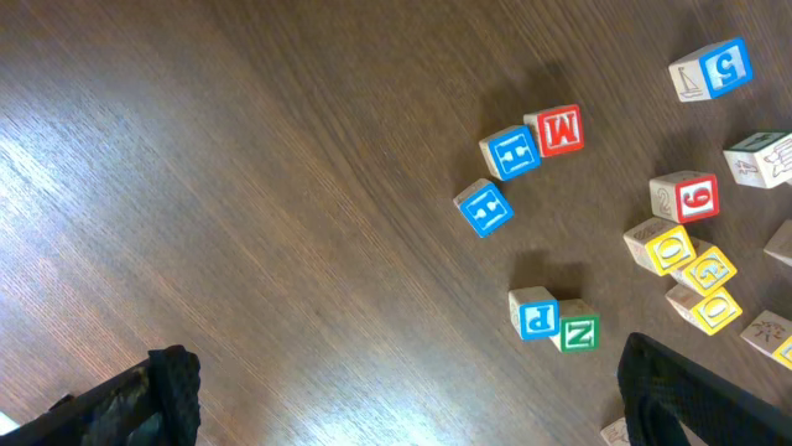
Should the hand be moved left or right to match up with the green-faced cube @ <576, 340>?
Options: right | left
right
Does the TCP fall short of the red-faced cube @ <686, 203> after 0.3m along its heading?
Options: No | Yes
No
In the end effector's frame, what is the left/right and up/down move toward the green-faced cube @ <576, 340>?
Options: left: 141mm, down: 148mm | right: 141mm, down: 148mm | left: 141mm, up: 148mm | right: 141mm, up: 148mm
right: 141mm, down: 148mm
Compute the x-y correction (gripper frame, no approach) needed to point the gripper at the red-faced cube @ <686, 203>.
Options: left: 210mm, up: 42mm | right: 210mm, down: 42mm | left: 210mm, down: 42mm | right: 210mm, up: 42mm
right: 210mm, down: 42mm
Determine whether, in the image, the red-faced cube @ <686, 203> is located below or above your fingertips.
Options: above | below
above
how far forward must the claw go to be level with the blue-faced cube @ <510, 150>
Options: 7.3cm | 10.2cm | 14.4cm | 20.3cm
20.3cm
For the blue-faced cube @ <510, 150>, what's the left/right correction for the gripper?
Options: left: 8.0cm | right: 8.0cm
right: 8.0cm
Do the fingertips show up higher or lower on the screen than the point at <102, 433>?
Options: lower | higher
higher
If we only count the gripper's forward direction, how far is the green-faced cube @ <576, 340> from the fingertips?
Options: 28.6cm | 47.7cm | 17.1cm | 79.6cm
17.1cm
